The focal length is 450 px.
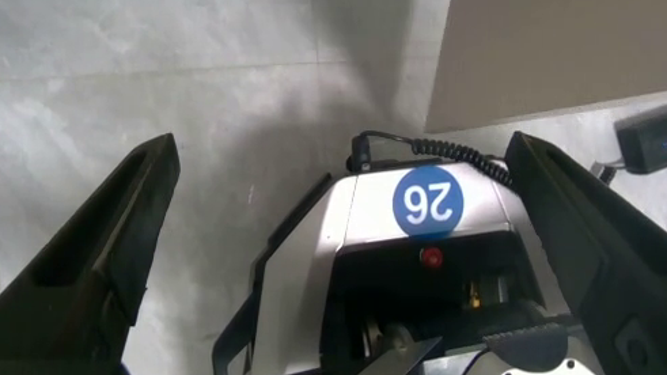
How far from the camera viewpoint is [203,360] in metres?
0.761

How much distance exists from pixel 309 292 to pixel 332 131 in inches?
13.40

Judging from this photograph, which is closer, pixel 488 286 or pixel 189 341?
pixel 488 286

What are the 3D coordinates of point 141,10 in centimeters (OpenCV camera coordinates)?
(-32.2, -29.7, 71.1)

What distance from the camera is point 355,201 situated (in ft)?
1.765

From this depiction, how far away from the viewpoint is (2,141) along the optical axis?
0.669 meters

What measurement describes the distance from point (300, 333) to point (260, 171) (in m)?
0.319

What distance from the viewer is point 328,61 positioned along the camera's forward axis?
0.781 meters

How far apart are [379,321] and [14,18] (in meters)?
0.722

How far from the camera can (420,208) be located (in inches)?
21.94

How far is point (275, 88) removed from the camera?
0.763 m

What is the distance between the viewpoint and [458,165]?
22.22 inches

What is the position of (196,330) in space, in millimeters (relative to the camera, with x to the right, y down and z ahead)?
(-239, 247, 758)

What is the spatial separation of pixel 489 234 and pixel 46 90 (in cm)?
70.5

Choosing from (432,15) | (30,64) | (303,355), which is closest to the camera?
(303,355)

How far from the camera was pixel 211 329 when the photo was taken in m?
0.763

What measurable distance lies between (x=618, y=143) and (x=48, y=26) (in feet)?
3.543

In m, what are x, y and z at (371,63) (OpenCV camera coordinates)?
(0.066, -0.225, 0.798)

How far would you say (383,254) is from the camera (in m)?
0.550

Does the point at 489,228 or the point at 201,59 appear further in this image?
the point at 201,59

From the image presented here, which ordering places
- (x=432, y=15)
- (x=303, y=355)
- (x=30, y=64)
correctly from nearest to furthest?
(x=303, y=355), (x=30, y=64), (x=432, y=15)

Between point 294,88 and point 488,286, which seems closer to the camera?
point 488,286

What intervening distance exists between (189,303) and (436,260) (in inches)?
17.09
